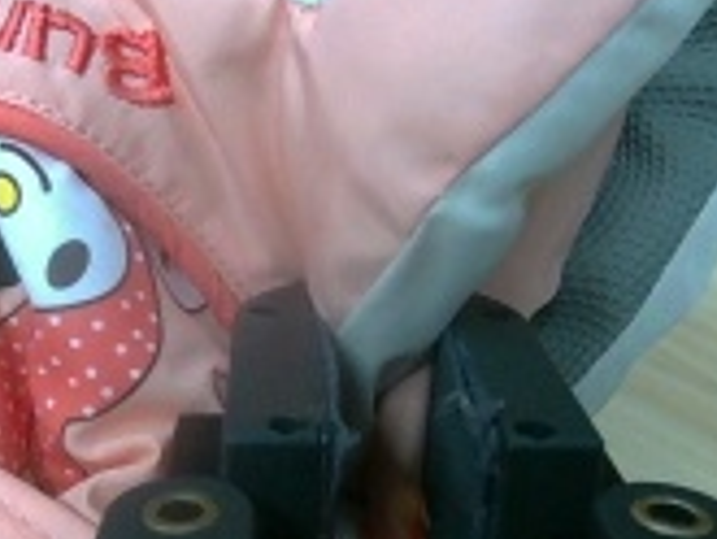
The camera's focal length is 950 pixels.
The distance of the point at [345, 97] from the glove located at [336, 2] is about 1.0 cm.
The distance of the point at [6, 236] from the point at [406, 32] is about 4.4 cm.
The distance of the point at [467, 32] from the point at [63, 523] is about 6.0 cm.
